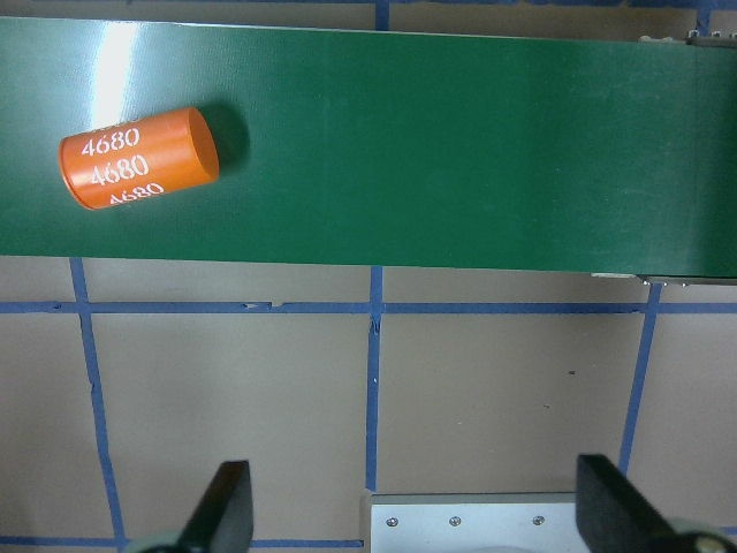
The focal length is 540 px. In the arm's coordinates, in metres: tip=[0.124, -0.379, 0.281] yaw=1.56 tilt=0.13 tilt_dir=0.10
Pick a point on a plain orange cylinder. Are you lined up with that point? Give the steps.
Plain orange cylinder: at (146, 158)
Going straight down, the gripper lands at: (380, 262)
Gap right in the image ≈ -0.138 m
Gap up in the image ≈ 0.090 m
Image right, in the arm's axes = (cos(yaw), sin(yaw)) = (cos(1.56), sin(1.56)) = (0.011, 1.000)
Image up, in the arm's axes = (-sin(yaw), cos(yaw)) = (-1.000, 0.011)
Move = gap right * image right + gap up * image up = -0.138 * (0.011, 1.000) + 0.090 * (-1.000, 0.011) = (-0.092, -0.137) m
New position = tip + move = (0.124, -0.379) + (-0.092, -0.137) = (0.032, -0.516) m
Distance to move = sqrt((-0.092)^2 + (-0.137)^2) = 0.165 m
Lined up (within 0.02 m)? 0.165 >= 0.02, so no
